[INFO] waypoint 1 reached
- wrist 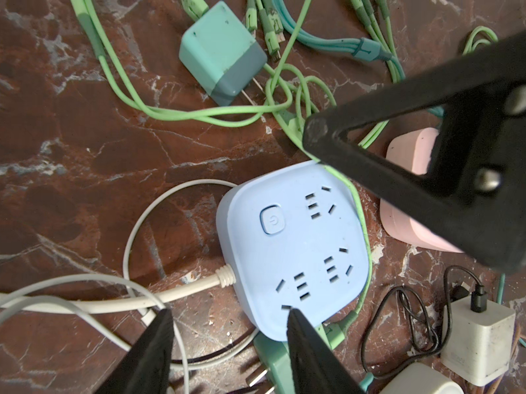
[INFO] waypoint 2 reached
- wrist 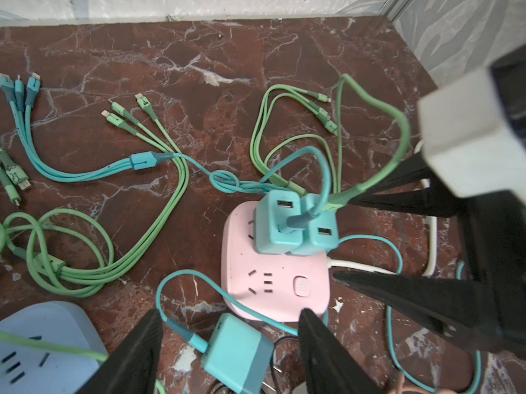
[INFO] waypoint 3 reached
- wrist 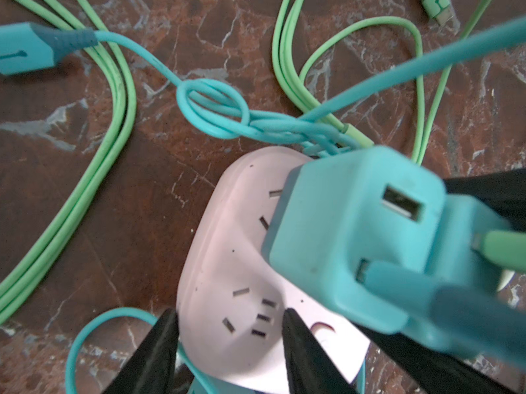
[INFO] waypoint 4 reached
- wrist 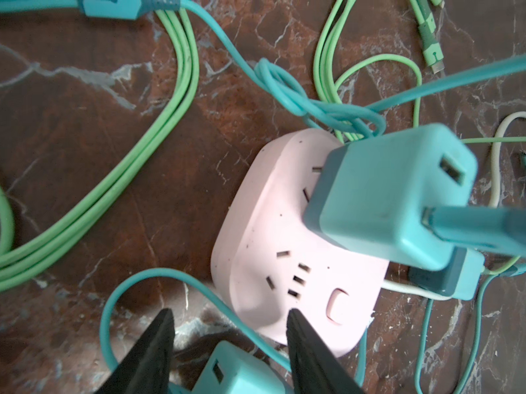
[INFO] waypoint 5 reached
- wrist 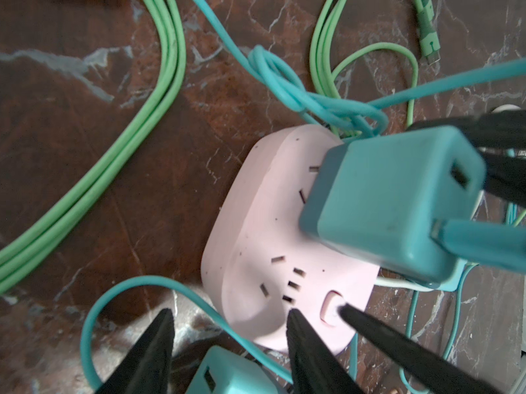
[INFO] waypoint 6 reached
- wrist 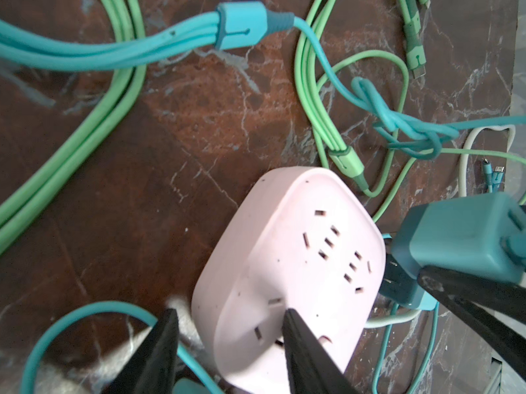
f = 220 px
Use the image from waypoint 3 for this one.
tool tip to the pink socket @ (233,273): 0.022 meters.
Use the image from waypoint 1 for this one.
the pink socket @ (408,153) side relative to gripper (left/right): Right.
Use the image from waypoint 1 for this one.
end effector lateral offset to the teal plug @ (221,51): 0.004 meters left.
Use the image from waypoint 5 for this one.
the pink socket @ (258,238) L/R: Right.
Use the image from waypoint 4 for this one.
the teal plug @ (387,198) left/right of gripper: Right.
